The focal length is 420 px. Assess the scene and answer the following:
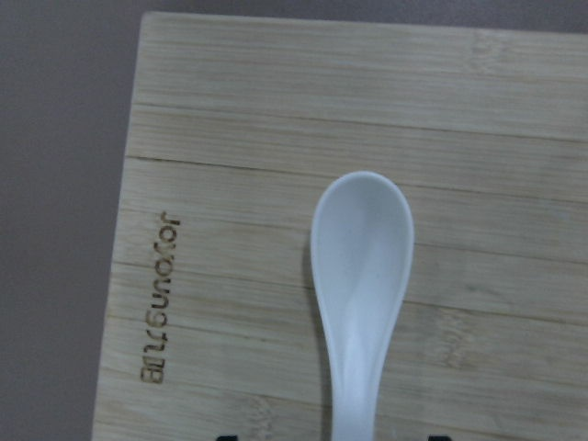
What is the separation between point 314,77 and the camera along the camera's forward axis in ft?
0.574

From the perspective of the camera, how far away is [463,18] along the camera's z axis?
17.6cm

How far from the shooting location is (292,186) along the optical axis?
17.4cm

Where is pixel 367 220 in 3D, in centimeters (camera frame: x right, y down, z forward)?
(2.7, 0.0, 16.0)

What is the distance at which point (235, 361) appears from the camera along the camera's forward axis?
17.5 centimetres

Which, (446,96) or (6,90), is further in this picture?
(6,90)

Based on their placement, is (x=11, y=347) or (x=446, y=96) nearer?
(x=446, y=96)

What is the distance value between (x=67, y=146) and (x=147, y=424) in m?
0.127

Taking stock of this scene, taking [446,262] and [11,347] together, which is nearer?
[446,262]

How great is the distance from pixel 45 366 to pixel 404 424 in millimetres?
157

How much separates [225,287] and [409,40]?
0.125 metres

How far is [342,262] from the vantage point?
160 millimetres

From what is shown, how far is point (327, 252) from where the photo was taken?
6.30 inches

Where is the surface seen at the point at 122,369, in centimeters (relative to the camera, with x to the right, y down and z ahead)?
(-7.3, 6.4, 18.1)

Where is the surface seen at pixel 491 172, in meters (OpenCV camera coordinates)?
(0.076, -0.018, 0.163)

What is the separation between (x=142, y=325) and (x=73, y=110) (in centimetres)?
10.2

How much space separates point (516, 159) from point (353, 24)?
0.276 ft

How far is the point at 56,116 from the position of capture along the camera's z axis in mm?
194

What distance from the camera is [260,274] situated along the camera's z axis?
175 mm

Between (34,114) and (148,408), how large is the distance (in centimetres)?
14.2

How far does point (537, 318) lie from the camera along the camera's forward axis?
0.521ft
